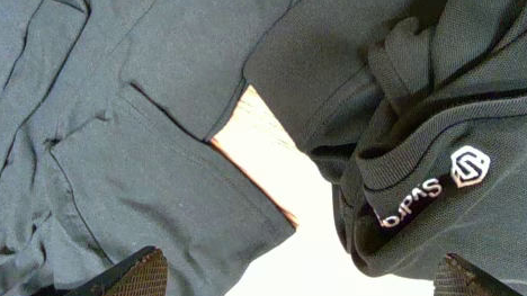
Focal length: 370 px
At what distance from the camera does the small white logo seen at (471,160) appear? -> 5.7 inches.
width of the small white logo seen at (471,160)? -> 0.6 inches.
What is the distance between the small white logo seen at (471,160) and the dark cloth seen at (463,45), measured point to point? -> 1.9 inches.
Find the distance between the dark cloth seen at (463,45) and the camera. -> 6.0 inches.
